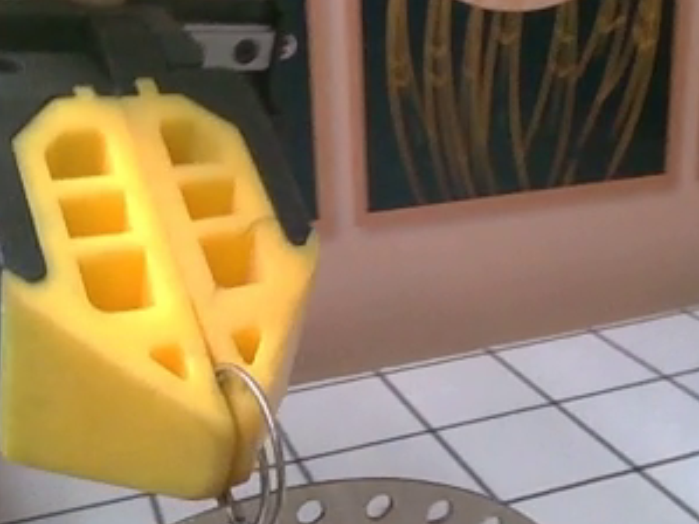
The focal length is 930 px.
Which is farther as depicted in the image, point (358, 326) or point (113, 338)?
point (358, 326)

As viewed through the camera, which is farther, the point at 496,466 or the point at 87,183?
the point at 496,466

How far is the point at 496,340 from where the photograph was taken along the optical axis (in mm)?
865

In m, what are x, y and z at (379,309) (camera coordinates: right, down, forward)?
(0.026, 0.042, 0.817)

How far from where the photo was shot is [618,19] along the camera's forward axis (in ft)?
2.714

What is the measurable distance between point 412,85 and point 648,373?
0.302 m

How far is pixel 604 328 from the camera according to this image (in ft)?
2.673

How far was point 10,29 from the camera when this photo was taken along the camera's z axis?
0.515 feet

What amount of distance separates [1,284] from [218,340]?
31 mm

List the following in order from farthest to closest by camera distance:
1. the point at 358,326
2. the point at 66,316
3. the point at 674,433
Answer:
the point at 358,326, the point at 674,433, the point at 66,316

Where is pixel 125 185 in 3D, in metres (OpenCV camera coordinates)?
(-0.035, -0.012, 0.142)

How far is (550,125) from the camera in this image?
834 millimetres

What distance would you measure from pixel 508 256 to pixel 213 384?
74.3 cm

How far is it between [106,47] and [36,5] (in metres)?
0.016

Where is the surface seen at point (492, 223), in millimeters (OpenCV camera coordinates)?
(128, -35, 839)

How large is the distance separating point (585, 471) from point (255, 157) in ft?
1.640

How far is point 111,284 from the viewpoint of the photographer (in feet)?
0.442

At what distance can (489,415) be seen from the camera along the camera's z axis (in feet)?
2.223

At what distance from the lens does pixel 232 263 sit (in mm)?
146

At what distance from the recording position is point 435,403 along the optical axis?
700 mm

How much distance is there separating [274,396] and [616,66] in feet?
2.543

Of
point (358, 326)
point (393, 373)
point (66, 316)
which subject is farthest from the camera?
point (358, 326)
